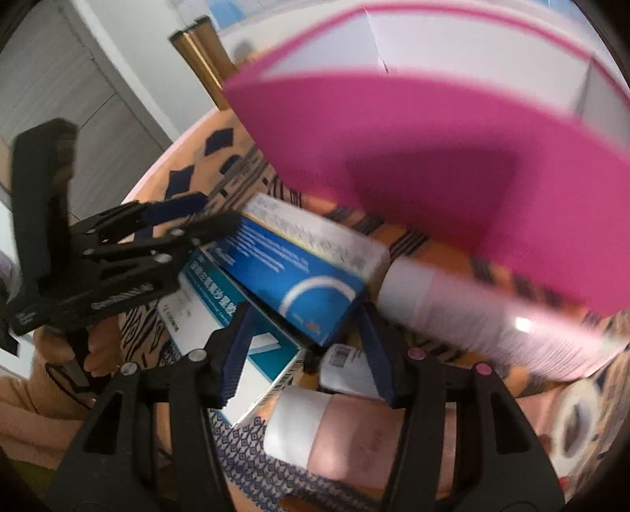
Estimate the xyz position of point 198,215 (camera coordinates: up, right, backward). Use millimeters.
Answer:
(32, -108, -228)

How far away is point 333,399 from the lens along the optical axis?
8.7 cm

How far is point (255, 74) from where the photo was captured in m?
0.135

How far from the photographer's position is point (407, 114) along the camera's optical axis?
0.070 meters

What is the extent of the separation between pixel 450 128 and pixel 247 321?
0.357ft

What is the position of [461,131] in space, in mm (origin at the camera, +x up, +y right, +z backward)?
(38, 51, -61)

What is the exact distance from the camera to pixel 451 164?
0.249 feet

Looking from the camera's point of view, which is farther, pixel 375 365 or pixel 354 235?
pixel 354 235

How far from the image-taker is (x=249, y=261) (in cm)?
14.2

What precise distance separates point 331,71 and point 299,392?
0.130 meters

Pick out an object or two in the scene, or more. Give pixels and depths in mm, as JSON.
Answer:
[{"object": "teal-and-white medicine box", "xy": [221, 319], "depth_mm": 133}, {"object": "pink tube", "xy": [491, 319], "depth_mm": 79}, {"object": "blue medicine box", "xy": [299, 275], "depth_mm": 125}, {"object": "pink bottle", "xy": [354, 437], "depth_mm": 73}, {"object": "small white bottle", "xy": [347, 370], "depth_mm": 95}]

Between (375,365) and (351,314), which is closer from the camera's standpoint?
(375,365)

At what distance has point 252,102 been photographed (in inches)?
4.45

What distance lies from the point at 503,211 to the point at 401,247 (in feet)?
0.234

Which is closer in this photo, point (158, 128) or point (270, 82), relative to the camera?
point (270, 82)

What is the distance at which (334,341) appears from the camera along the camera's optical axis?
0.111m

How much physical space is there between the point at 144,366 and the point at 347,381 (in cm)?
17.2

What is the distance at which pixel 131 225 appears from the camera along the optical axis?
15.5 cm
